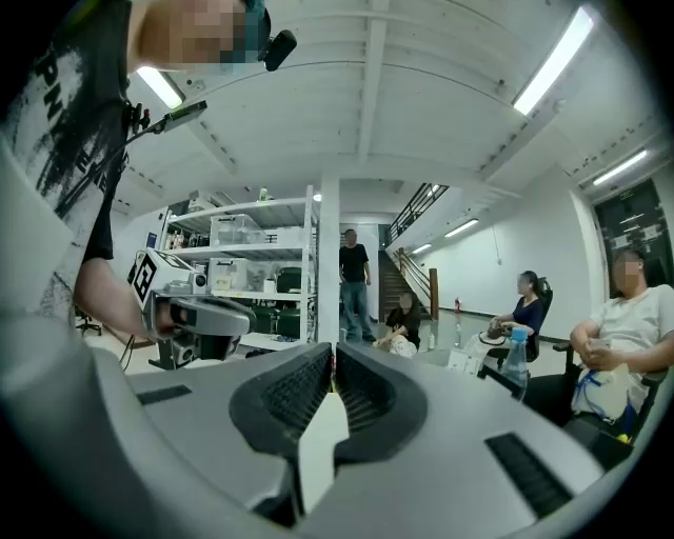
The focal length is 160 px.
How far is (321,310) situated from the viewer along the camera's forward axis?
1682 millimetres

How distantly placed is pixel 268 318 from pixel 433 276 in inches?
144.16

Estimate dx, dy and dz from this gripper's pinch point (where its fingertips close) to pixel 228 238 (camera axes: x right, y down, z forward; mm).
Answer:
(-1036, -329, 1234)

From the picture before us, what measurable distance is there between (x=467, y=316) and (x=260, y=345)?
4.592 m

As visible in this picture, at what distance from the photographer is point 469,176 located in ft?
6.188

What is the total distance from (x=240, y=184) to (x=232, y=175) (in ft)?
0.718

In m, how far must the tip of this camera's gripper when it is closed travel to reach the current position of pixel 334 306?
1.626

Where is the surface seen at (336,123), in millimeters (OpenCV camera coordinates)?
(-3, -1654, 1463)

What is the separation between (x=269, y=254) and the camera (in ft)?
5.085

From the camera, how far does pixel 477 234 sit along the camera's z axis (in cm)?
324.8

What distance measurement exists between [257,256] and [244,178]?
4.441 feet

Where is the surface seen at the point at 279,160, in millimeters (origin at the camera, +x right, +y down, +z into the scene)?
(-839, -1567, 2006)

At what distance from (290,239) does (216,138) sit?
176.1 centimetres

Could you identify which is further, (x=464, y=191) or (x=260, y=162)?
(x=464, y=191)

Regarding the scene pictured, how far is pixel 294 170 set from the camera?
2.000 meters

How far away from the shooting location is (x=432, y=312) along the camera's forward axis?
3435mm

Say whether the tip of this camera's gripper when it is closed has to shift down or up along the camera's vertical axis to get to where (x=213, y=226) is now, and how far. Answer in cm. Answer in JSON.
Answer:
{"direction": "up", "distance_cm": 44.9}

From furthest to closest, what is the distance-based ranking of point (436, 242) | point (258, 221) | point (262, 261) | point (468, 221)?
point (436, 242) > point (468, 221) > point (262, 261) > point (258, 221)

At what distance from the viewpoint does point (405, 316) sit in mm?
1725

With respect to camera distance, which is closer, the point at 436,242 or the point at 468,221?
the point at 468,221

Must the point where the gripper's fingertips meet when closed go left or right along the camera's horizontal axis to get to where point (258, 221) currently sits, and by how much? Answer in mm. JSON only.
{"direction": "left", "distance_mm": 904}

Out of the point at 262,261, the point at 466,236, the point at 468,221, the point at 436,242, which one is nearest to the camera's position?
the point at 262,261

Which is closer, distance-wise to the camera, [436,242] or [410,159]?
[410,159]

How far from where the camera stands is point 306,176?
2129 mm

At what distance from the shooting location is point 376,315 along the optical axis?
3.623 meters

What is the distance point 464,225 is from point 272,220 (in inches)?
159.15

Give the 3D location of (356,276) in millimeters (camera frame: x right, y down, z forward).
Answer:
(317, 149, 2540)
